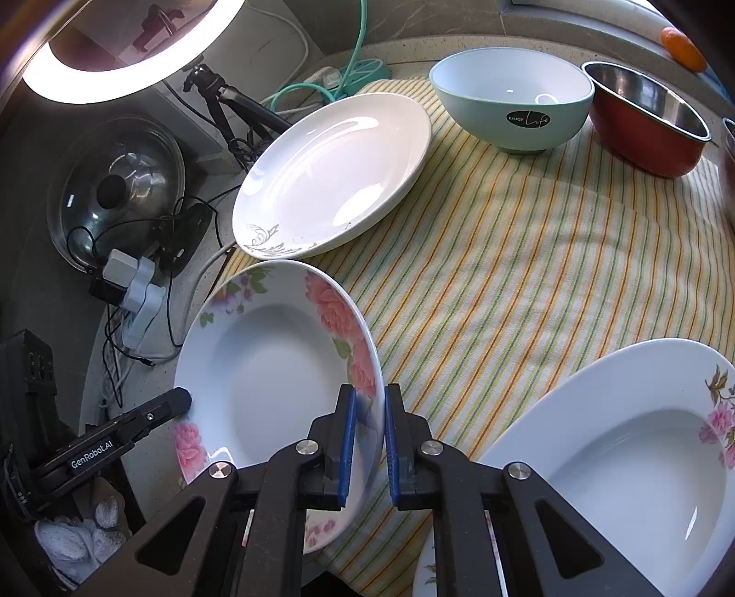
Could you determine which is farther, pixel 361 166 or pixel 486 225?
pixel 361 166

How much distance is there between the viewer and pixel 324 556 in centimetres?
12.7

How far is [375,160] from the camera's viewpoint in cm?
19.8

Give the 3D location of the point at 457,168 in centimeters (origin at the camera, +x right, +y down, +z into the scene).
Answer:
(6.0, -10.3, 16.9)

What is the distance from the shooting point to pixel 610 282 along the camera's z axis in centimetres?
10.8

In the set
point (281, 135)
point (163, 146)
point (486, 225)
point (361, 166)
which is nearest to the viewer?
point (486, 225)

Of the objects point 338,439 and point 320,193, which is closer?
point 338,439

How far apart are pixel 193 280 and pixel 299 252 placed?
0.257 meters

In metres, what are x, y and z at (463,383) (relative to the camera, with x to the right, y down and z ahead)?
(0.046, 0.032, 0.130)

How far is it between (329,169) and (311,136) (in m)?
0.055

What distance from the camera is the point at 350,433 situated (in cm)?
8.9

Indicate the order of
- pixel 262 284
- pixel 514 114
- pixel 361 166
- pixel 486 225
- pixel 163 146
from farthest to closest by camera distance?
pixel 163 146
pixel 361 166
pixel 262 284
pixel 486 225
pixel 514 114

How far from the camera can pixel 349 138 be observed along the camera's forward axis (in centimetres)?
21.7

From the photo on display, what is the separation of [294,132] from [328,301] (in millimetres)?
207

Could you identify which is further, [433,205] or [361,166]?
[361,166]

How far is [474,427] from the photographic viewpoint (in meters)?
0.121

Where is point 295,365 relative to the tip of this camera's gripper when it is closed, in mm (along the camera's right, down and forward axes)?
(-46, -8, 38)

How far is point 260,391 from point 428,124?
8.25 inches

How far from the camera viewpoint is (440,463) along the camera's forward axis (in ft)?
0.229

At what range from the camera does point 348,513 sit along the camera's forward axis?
3.96 inches

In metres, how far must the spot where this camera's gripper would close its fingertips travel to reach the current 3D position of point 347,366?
0.019

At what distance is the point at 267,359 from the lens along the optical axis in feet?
0.586

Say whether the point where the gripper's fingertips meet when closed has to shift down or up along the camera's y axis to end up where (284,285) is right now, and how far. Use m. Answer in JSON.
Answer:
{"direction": "up", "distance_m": 0.056}

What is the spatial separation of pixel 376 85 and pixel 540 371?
0.340 meters

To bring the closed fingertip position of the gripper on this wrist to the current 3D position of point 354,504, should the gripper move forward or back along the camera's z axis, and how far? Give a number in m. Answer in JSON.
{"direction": "back", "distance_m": 0.029}

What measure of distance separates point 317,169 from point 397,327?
16.4 centimetres

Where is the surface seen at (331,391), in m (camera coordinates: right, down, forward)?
(-0.020, 0.040, 0.150)
